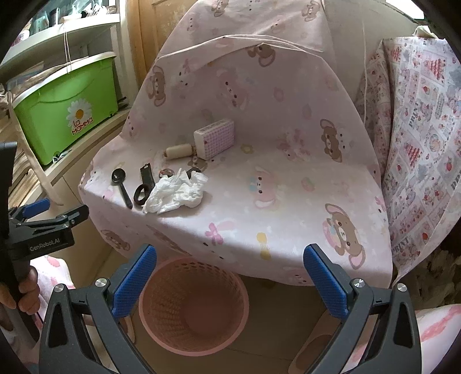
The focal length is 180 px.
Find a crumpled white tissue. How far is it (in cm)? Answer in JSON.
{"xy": [176, 191], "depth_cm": 23.2}
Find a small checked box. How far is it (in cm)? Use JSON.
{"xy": [215, 138], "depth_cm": 28.8}
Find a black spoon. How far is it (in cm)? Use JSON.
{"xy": [119, 181], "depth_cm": 27.3}
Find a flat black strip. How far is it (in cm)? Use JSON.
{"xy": [147, 174], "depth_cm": 28.2}
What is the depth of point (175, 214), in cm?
22.2
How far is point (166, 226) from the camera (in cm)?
21.5
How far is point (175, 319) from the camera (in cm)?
40.9
